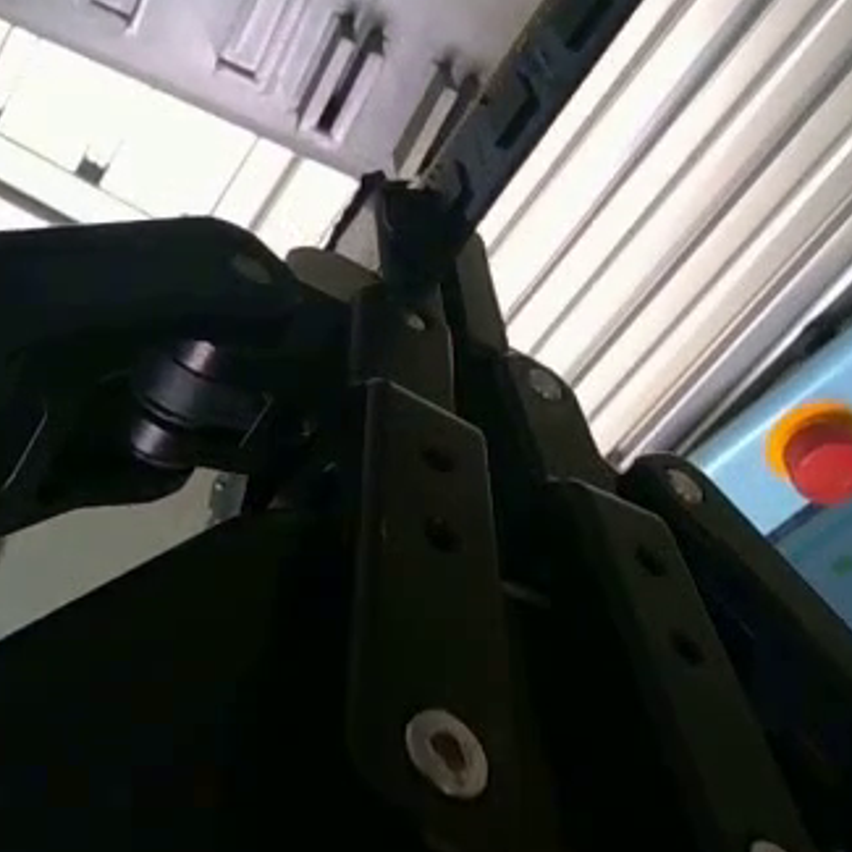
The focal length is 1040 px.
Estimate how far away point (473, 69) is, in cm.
34.1
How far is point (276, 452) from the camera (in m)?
0.11
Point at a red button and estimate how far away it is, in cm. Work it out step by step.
Position in the image: (829, 462)
Edges: (810, 426), (846, 499)
Span in the image = √((846 − 810)² + (499 − 426)²) = 81 px
Physical span ≈ 3.0 cm
Distance = focal length × physical span / span in the image = 1040 × 3.0 / 81 = 38.5 cm
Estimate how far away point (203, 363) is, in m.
0.10
